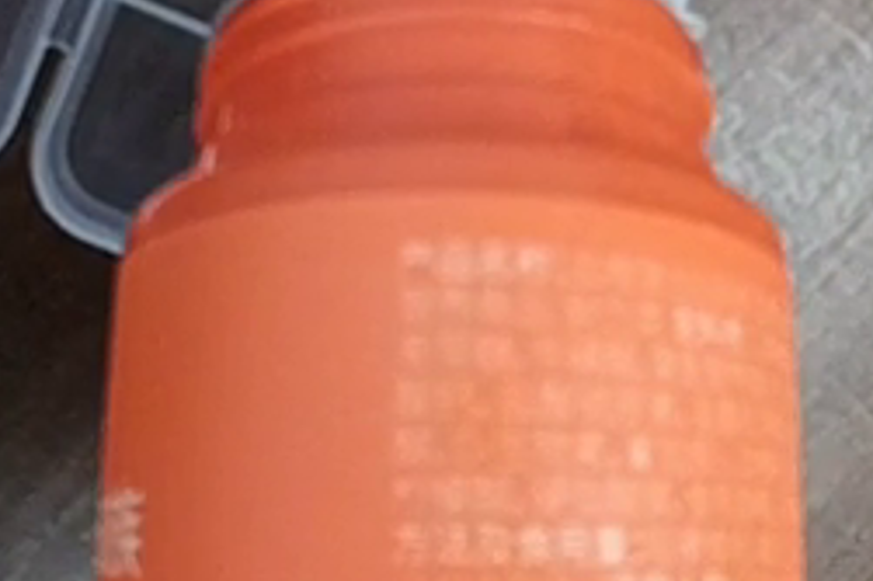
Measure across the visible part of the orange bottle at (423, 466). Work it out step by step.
Real size: about 4.7 cm
Edge pixels: (102, 466), (798, 466)
Apparent size = 798 - 102 = 696 px
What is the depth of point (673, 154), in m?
0.08
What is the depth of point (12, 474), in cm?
14.1
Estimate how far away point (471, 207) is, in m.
0.07
